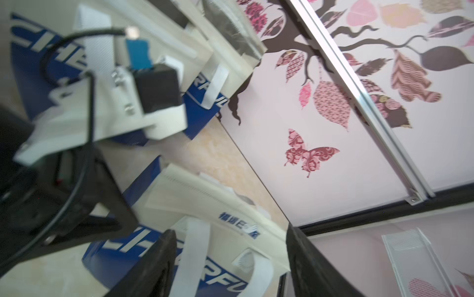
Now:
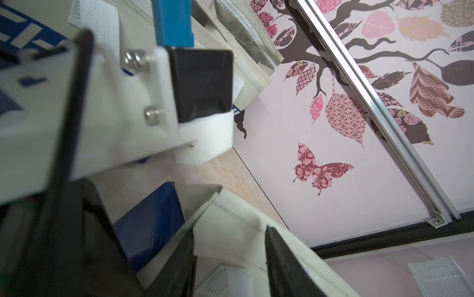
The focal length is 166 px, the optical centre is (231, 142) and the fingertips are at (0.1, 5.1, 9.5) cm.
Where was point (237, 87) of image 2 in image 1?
[221, 77]
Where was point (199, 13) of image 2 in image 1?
[181, 15]
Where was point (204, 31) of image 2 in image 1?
[182, 33]
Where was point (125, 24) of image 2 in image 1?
[119, 40]
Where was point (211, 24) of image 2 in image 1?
[192, 24]
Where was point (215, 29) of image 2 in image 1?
[195, 29]
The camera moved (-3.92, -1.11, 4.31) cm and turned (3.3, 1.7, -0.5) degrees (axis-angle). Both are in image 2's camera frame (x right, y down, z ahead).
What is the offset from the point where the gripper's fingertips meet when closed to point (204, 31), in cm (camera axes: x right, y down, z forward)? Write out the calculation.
Match in image 1: (182, 33)
Lens distortion: small
With the camera's turn undone = (182, 33) rotated by (-3.3, -1.7, 0.5) degrees = (179, 45)
Disparity in x = 179 - 204 = -25 px
Pixels from centre = 179 - 231 = -52 px
Depth = (focal length * move right - pixels from centre * move ahead) / disparity = (166 * (-3.92) - (-52) * 4.31) / (-25) = (-650.72 - (-224.12)) / (-25) = -426.6 / (-25) = 17.1 cm
Right of the camera: about -2.7 cm
Down from the camera: about -10.7 cm
Offset = (right, down, depth) - fingertips = (-2.7, -10.7, 17.1) - (0.1, 5.1, 9.5) = (-2.8, -15.8, 7.6) cm
Between the fingers? no
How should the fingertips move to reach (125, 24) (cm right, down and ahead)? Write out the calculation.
Match in image 1: (119, 40)
Lens distortion: small, but non-square pixels can throw off triangulation
Estimated depth: about 15.2 cm
Right of the camera: about -9.7 cm
Down from the camera: about -10.0 cm
Offset = (right, down, depth) - fingertips = (-9.7, -10.0, 15.2) - (0.1, 5.1, 9.5) = (-9.8, -15.1, 5.7) cm
Between the fingers? no
